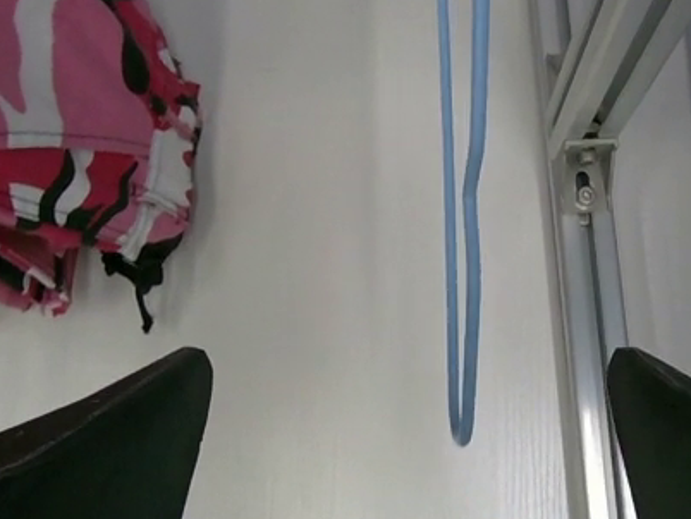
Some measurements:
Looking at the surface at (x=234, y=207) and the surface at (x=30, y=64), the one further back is the surface at (x=234, y=207).
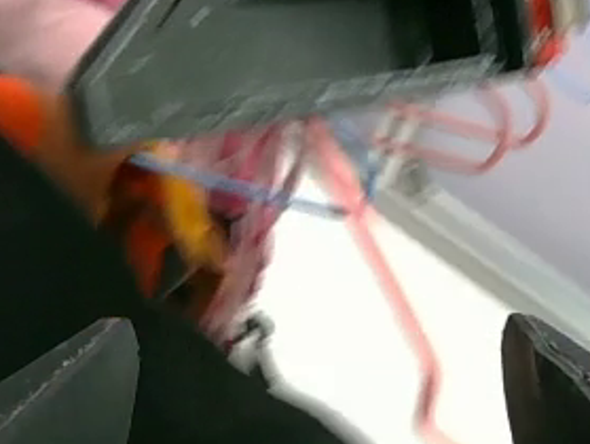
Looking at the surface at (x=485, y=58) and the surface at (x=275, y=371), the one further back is the surface at (x=275, y=371).
